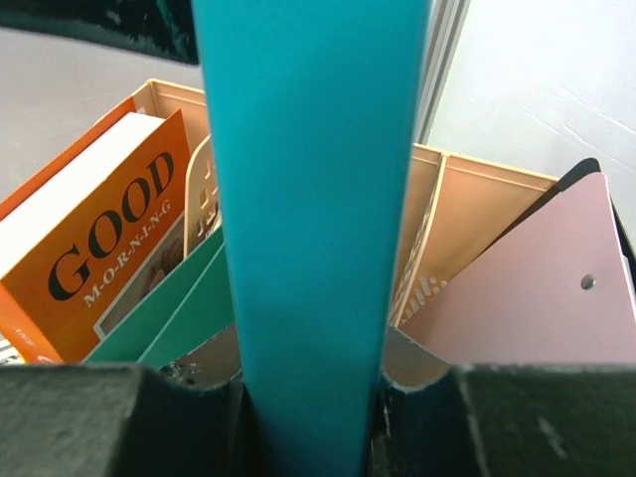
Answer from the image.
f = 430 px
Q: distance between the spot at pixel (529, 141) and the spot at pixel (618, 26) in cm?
14.5 centimeters
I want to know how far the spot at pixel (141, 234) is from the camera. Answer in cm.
31.1 centimeters
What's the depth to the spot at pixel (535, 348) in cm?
23.0 centimeters
